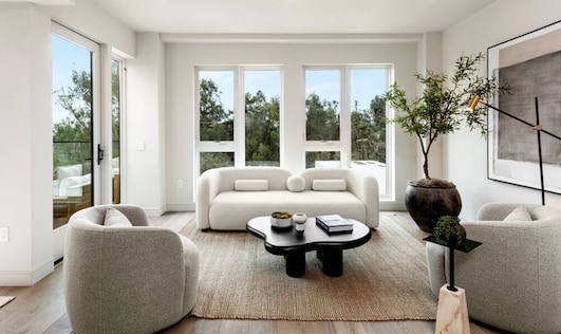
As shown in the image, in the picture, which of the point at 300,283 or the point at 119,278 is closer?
the point at 119,278

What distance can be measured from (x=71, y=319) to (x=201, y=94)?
3.85m

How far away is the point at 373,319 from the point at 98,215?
197 cm

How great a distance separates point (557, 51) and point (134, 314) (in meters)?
3.88

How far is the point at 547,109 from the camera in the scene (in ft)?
9.65

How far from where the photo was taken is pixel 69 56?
3354 millimetres

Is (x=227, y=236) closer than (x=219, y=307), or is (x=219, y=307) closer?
(x=219, y=307)

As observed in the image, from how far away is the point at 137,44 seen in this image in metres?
4.64

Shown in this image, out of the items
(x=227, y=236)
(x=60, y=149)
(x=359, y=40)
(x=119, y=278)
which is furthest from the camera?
(x=359, y=40)

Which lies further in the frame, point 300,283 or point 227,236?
point 227,236

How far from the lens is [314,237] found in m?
2.67

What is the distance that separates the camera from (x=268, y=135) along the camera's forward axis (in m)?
5.16

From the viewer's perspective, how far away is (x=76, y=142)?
138 inches

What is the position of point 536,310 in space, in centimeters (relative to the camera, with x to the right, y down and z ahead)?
(146, 82, 187)

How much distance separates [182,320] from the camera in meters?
2.11

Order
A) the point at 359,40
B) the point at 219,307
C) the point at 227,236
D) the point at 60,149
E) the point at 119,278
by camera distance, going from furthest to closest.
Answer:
the point at 359,40
the point at 227,236
the point at 60,149
the point at 219,307
the point at 119,278

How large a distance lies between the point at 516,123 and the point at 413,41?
216cm

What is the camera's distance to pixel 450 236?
1861 mm

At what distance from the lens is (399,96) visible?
3.96 meters

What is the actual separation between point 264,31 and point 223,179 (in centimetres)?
221

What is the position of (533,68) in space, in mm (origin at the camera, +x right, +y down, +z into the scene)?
(2429, -953, 3093)

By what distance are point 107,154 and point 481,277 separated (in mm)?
3976

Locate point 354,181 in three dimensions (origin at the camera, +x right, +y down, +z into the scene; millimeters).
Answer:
(1006, 191, 4415)
